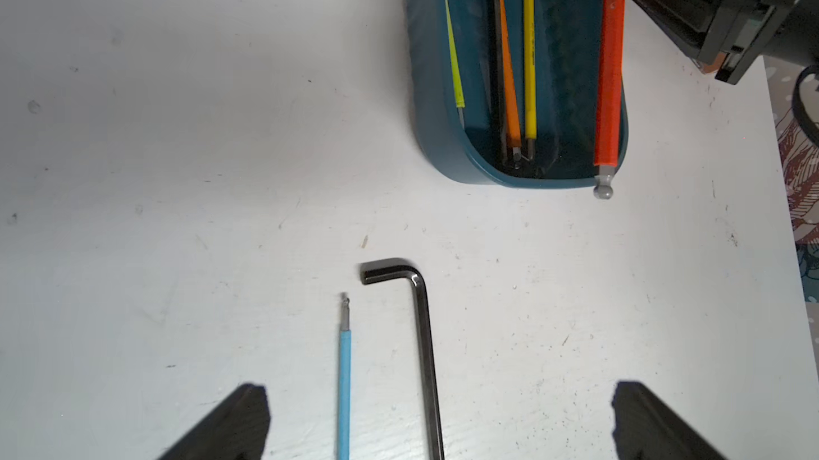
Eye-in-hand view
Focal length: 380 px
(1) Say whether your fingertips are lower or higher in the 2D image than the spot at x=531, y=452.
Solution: Higher.
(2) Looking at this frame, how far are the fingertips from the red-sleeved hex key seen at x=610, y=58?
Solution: About 208 millimetres.
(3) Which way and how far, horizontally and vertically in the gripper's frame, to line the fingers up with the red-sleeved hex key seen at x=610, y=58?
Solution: Right: 102 millimetres / up: 48 millimetres.
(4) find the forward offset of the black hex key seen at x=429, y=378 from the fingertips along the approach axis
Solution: About 102 millimetres.
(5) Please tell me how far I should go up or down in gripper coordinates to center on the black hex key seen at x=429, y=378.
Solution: Down: 127 millimetres.
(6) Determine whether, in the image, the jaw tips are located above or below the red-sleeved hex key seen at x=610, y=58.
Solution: Below.
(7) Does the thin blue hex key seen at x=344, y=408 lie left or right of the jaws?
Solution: Left.
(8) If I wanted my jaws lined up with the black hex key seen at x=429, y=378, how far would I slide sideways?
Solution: Left: 8 millimetres.
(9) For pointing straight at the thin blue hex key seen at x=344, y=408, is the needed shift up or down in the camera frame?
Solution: Down.
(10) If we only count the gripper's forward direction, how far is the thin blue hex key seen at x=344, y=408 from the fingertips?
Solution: About 76 millimetres.
